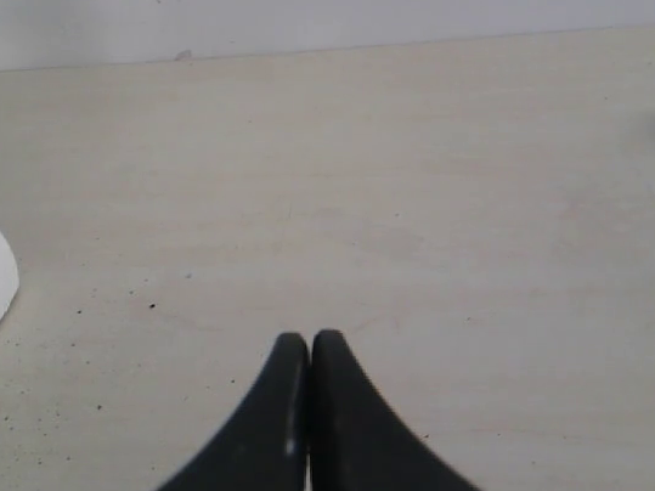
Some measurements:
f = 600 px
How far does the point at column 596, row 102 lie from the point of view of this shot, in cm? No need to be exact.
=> 52 cm
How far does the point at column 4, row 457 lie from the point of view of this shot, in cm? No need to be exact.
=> 30 cm
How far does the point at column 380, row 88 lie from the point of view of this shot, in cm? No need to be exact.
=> 58 cm
